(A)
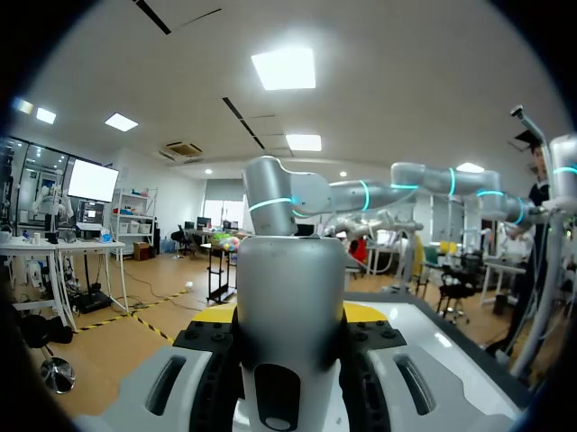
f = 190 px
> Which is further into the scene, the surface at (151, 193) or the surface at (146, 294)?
I'd go with the surface at (151, 193).
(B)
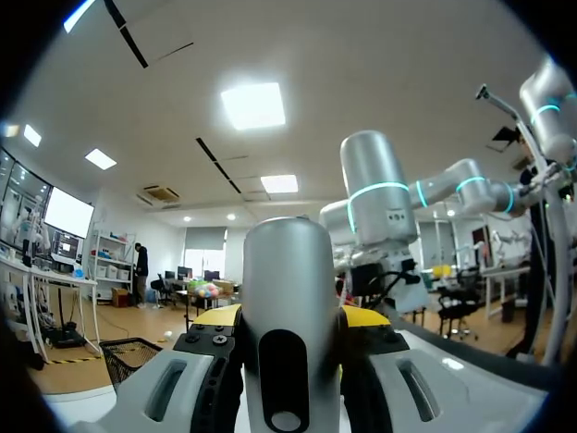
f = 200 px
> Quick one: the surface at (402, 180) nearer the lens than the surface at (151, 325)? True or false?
true
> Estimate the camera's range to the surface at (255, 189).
Estimated at 3.73 m.
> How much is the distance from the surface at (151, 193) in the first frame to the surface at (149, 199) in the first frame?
I get 0.15 m.
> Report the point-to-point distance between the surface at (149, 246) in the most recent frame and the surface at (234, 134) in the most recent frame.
Roughly 4.20 m in a straight line.
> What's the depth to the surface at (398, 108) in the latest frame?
The camera is 1.73 m from the surface at (398, 108) in the latest frame.
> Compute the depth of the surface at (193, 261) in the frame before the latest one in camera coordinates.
It's 4.17 m away.
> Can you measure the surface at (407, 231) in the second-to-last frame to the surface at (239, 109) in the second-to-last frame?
Around 2.70 m, point to point.
